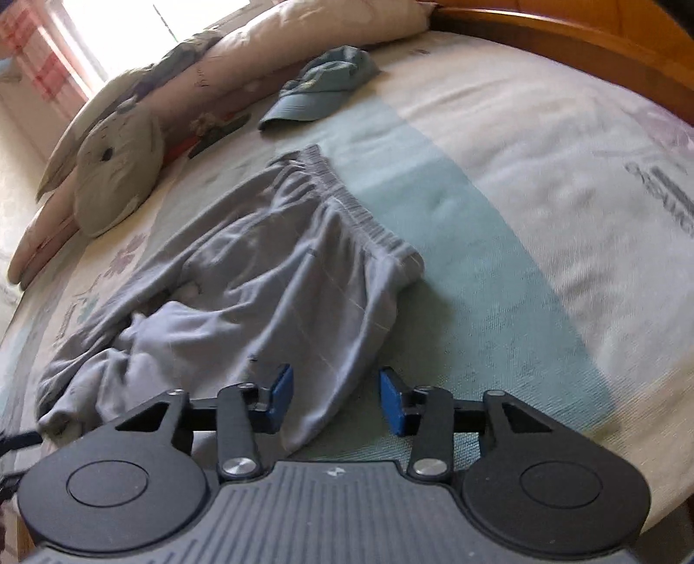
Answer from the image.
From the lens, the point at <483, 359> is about 14.6 cm away.
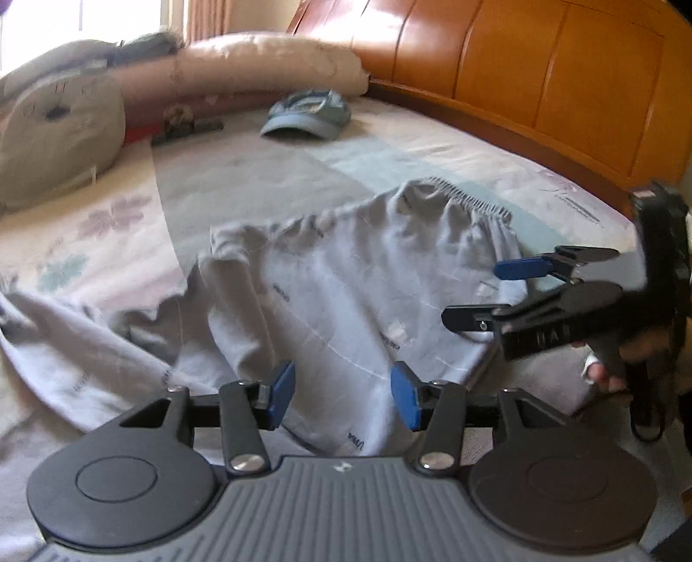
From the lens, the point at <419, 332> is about 22.0 cm away.
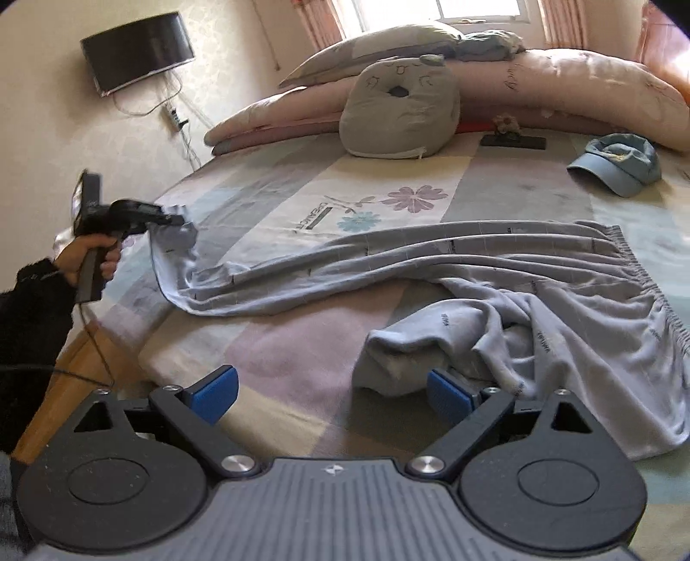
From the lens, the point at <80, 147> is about 118.0 cm away.
